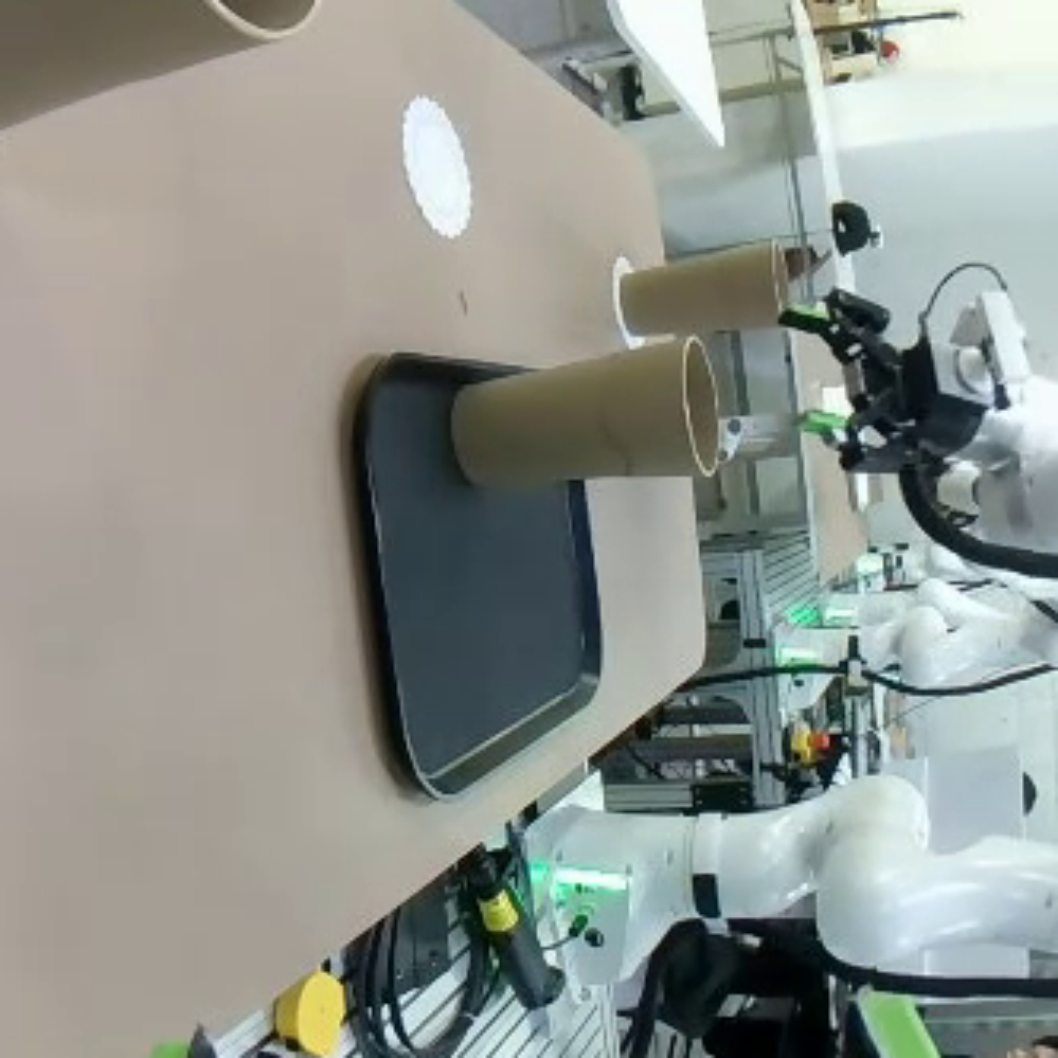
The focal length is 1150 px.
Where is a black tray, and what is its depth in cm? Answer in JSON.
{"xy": [481, 579], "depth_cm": 75.6}
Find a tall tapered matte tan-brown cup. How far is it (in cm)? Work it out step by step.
Position in the image: (624, 414)
Edges: (451, 422), (714, 406)
Size in the image = √((714 − 451)² + (422 − 406)²) = 263 px
Physical size ≈ 16.8 cm
Depth = focal length × physical size / size in the image = 1150 × 16.8 / 263 = 73.5 cm
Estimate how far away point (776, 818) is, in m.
1.168
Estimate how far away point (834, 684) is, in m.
2.988
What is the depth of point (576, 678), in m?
0.908
